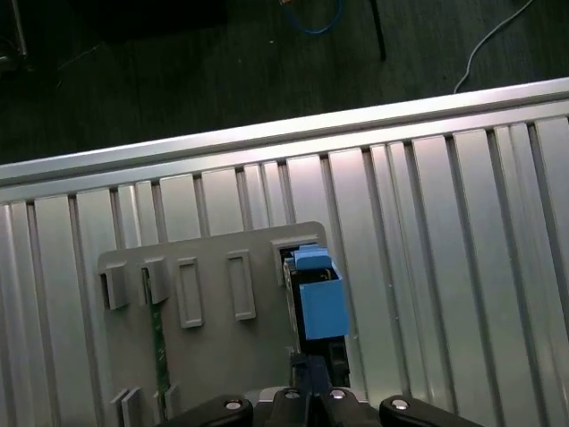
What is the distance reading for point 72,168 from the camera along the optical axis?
0.326 metres

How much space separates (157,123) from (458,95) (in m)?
1.014

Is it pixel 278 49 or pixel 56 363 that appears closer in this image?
pixel 56 363

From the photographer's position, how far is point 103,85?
1156 millimetres

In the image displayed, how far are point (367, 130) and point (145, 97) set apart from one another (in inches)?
40.19

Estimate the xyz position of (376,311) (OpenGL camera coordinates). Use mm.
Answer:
(83, -89, -320)

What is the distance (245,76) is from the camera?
115.8 centimetres

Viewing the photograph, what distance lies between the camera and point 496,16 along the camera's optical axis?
119.8cm

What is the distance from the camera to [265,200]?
32.8cm

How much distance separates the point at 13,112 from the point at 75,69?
0.249m

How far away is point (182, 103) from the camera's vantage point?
115.0 cm

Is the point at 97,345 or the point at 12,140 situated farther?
the point at 12,140

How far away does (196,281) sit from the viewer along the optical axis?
0.307 metres

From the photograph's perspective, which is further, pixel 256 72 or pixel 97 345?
pixel 256 72

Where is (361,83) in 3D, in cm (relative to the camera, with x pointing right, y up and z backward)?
(25.4, 42.6, -116.2)

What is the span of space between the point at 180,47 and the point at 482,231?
3.735 ft

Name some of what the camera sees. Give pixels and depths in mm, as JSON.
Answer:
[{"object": "blue rail", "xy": [318, 308], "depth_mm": 164}]

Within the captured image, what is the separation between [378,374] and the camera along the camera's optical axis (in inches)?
12.48
